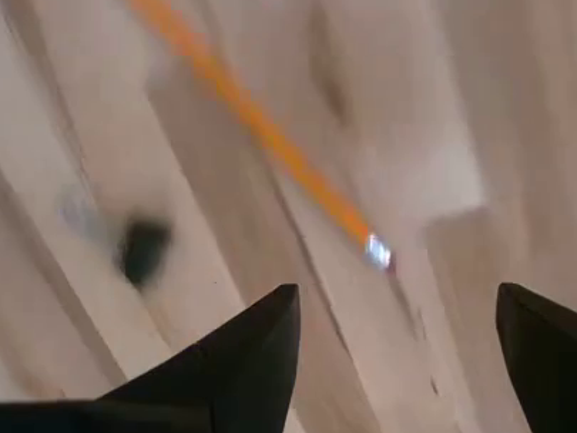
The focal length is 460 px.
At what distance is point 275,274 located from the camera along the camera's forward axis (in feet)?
0.765

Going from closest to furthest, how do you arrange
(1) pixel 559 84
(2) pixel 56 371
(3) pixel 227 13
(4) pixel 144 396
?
(4) pixel 144 396, (1) pixel 559 84, (3) pixel 227 13, (2) pixel 56 371

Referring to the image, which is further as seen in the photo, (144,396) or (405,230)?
(405,230)

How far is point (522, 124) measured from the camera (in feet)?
0.598

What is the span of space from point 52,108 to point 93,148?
0.024 m

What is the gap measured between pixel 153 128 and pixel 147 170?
0.066 feet

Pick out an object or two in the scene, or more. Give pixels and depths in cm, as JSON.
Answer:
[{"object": "black clip", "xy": [143, 249], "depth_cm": 24.2}]

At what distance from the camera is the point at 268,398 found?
8.1 cm

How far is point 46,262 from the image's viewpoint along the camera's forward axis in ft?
0.851

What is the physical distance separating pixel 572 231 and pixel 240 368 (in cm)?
18.4

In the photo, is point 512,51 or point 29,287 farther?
point 29,287

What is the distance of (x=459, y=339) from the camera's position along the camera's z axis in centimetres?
22.4

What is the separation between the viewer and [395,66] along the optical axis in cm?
18.7

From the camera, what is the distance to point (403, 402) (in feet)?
0.802

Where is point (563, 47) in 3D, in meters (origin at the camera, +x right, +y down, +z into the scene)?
(0.109, -0.068, 0.169)

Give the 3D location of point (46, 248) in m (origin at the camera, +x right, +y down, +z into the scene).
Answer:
(-0.121, 0.016, 0.256)

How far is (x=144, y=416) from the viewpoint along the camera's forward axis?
0.045 meters

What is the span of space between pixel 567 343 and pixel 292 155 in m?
0.155
